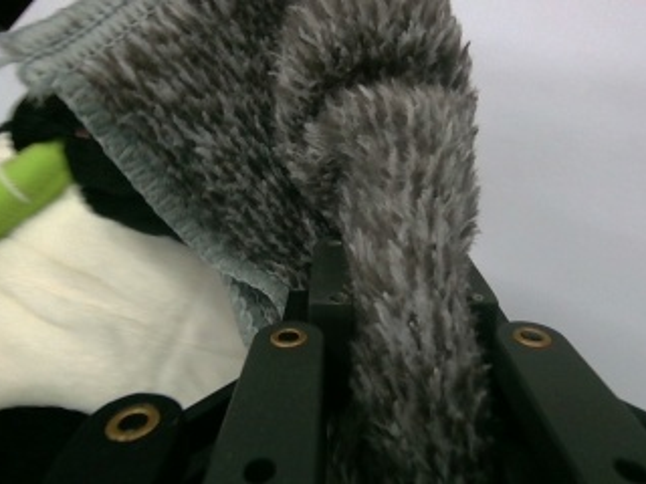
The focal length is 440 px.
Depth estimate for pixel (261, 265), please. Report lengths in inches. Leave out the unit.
5.0
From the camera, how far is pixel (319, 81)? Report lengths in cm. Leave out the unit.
9.4
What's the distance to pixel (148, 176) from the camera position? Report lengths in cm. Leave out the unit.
11.1
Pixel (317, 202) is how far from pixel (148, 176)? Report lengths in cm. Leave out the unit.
4.2
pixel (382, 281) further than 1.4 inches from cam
Yes
